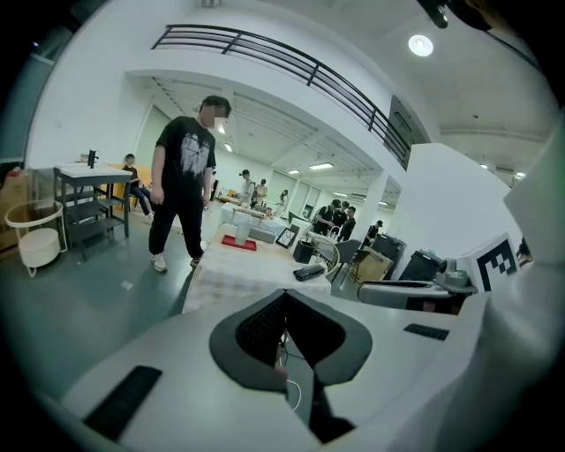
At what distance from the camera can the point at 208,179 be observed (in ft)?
3.513

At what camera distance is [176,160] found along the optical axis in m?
0.737

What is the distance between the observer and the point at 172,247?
1.390 meters

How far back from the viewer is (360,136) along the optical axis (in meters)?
1.952

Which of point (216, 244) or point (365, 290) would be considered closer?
point (365, 290)

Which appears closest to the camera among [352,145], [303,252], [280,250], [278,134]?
[303,252]

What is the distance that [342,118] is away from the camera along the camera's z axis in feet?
5.770

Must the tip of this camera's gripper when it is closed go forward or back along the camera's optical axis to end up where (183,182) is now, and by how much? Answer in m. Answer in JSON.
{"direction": "forward", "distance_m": 0.725}

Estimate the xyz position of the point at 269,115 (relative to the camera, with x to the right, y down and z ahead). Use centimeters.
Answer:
(-29.5, -230.4, 230.8)

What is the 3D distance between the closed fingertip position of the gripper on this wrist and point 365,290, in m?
0.077

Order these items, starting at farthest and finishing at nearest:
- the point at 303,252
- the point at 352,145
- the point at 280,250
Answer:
1. the point at 352,145
2. the point at 280,250
3. the point at 303,252

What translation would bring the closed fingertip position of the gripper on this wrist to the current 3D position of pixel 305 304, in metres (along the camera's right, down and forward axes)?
(0.006, -0.001, -0.030)

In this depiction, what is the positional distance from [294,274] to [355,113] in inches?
120.51

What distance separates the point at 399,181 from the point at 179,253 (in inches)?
177.96

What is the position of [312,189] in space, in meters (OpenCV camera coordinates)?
(1.140, -1.424, 5.067)

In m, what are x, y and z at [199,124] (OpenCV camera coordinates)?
(-0.643, -0.773, 0.766)

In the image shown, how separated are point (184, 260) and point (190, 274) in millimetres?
241

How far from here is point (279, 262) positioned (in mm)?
702

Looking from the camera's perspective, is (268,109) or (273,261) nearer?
(273,261)

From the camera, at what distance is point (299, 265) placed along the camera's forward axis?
747 mm

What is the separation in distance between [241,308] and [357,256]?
7.464 feet

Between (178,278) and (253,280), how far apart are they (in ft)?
3.450

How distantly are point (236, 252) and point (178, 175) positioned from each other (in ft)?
2.413

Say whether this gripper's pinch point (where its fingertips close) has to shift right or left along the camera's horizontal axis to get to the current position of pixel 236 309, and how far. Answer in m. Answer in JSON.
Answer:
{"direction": "left", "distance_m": 0.037}

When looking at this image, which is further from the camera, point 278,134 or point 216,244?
point 278,134

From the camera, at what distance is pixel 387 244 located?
84.43 inches

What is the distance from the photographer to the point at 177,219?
8.359ft
